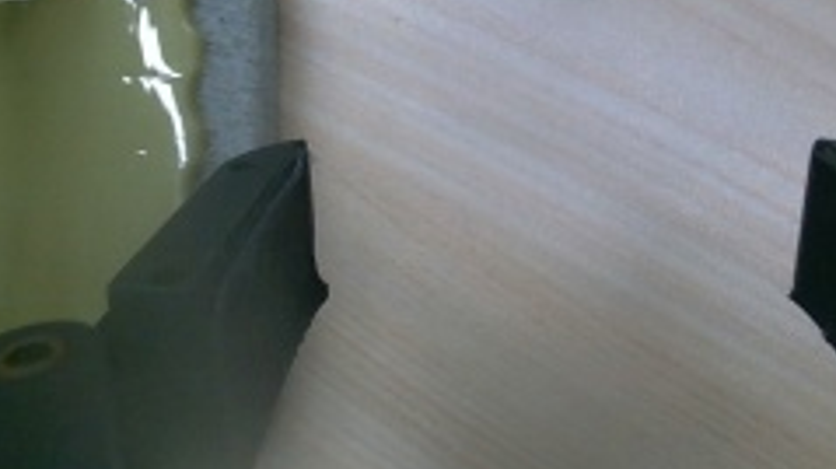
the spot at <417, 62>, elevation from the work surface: 0.0 cm
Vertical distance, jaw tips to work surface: 4.3 cm
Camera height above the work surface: 15.6 cm
